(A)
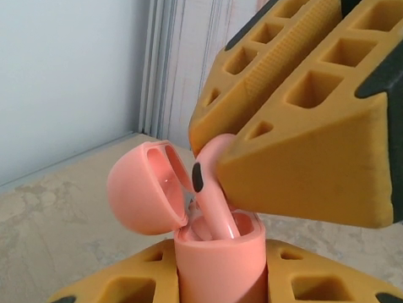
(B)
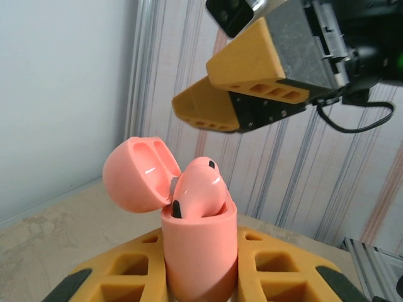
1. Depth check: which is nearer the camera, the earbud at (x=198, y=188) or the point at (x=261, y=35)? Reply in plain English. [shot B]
Of the earbud at (x=198, y=188) and the point at (x=261, y=35), the one in front from the camera's view is the earbud at (x=198, y=188).
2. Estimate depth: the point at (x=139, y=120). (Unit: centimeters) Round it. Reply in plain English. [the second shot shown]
From where the picture was taken, the point at (x=139, y=120) is about 84 cm away.
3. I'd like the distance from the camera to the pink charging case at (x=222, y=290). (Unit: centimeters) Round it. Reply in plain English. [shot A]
Judging by eye, the pink charging case at (x=222, y=290) is 7 cm from the camera.
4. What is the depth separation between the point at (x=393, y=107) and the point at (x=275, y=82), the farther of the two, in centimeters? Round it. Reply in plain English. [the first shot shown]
The offset in depth of the point at (x=275, y=82) relative to the point at (x=393, y=107) is 3 cm.
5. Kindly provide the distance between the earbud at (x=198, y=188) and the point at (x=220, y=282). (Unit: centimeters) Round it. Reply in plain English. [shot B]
Between the earbud at (x=198, y=188) and the point at (x=220, y=282), the distance is 3 cm.
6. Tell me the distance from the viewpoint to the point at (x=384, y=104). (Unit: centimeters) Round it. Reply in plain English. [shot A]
The depth at the point at (x=384, y=104) is 6 cm.
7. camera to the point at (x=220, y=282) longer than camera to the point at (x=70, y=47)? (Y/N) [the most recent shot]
N
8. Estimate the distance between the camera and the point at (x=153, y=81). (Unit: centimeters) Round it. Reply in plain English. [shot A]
The distance from the camera to the point at (x=153, y=81) is 85 cm.
